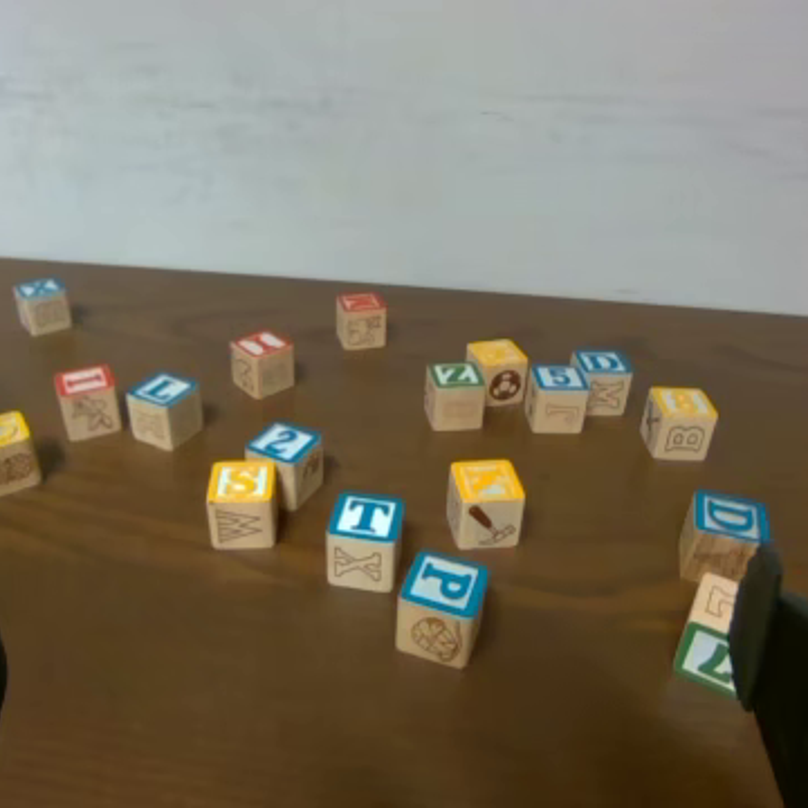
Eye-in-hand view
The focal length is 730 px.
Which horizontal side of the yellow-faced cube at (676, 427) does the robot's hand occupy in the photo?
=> left
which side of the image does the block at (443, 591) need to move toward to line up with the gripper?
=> left
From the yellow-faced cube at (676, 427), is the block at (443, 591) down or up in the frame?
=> down
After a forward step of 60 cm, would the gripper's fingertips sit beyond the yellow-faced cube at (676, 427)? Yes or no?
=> yes
